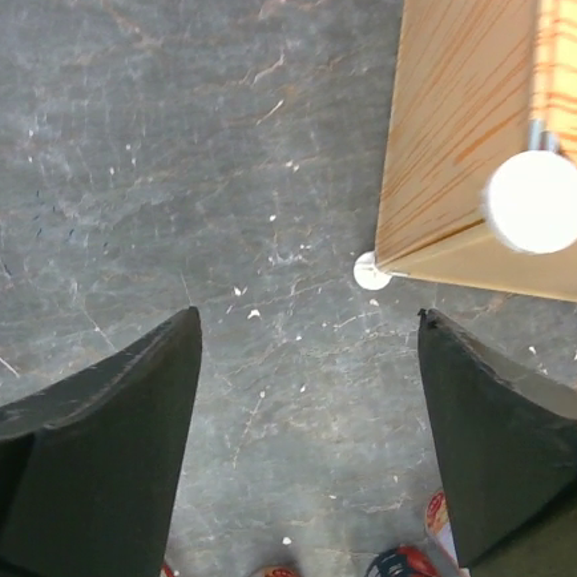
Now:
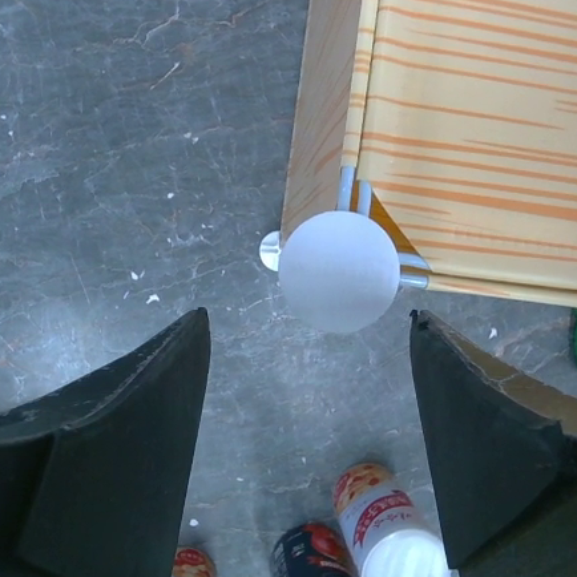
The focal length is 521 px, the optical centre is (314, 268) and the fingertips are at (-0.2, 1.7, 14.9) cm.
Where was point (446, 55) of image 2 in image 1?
out of view
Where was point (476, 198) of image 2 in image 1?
out of view
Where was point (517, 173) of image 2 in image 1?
out of view
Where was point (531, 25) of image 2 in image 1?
out of view
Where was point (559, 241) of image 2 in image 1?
out of view
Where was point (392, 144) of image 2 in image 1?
[573, 103]
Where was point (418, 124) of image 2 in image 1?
out of view
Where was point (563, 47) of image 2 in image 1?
out of view
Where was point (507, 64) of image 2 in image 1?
out of view
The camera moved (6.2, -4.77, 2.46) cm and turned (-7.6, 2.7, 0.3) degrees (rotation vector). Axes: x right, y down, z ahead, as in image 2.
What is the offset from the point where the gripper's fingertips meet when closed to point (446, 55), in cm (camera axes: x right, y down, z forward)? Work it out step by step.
Same point in image 1: out of view, so can't triangulate
Estimated depth ≈ 15.8 cm
Right of the camera = (x − centre x) × depth ÷ focal length = (446 − 314) × 15.8 ÷ 521 = 4.0 cm
Down from the camera = (y − centre y) × depth ÷ focal length = (55 − 268) × 15.8 ÷ 521 = -6.5 cm
From the fingertips = (right, down, depth) − fingertips = (4.0, -6.5, 15.8) − (-0.2, 1.7, 14.9) = (4.2, -8.2, 0.9) cm
Is that point where the fingertips would close? no
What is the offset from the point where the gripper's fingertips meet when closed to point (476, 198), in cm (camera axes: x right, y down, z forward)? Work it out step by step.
Same point in image 1: out of view, so can't triangulate
Estimated depth ≈ 16.3 cm
Right of the camera = (x − centre x) × depth ÷ focal length = (476 − 314) × 16.3 ÷ 521 = 5.1 cm
Down from the camera = (y − centre y) × depth ÷ focal length = (198 − 268) × 16.3 ÷ 521 = -2.2 cm
From the fingertips = (right, down, depth) − fingertips = (5.1, -2.2, 16.3) − (-0.2, 1.7, 14.9) = (5.3, -3.9, 1.4) cm
Is that point where the fingertips would close? no
